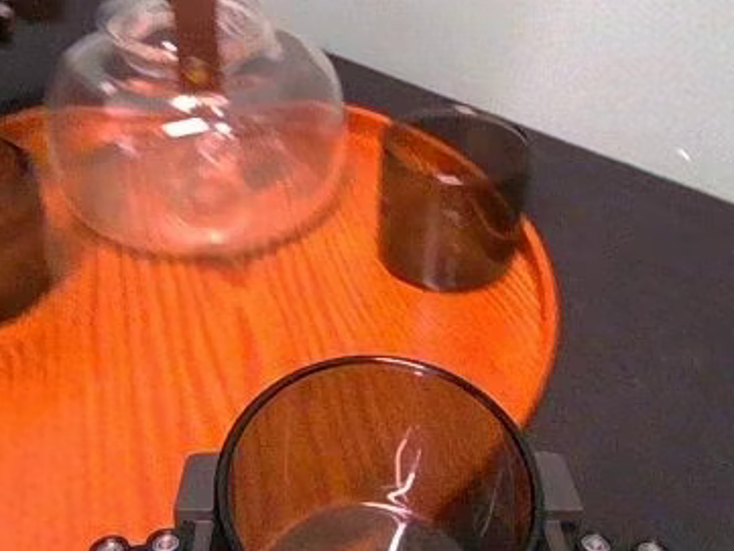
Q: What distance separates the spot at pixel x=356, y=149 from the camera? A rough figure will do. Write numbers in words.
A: Forty-five centimetres.
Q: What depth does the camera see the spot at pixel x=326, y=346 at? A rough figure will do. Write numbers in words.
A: Thirty-two centimetres.
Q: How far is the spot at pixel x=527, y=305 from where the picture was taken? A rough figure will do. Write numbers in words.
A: Thirty-five centimetres.
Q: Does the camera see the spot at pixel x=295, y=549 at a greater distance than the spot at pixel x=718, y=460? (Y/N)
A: N.
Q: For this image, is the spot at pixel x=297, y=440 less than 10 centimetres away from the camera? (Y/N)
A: N.
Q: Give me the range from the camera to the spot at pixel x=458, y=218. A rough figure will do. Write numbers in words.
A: Thirty-three centimetres.
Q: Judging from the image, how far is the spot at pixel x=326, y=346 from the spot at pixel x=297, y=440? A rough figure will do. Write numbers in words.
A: Thirteen centimetres.
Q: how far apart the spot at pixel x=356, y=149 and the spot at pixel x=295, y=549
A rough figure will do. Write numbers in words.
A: Twenty-nine centimetres.
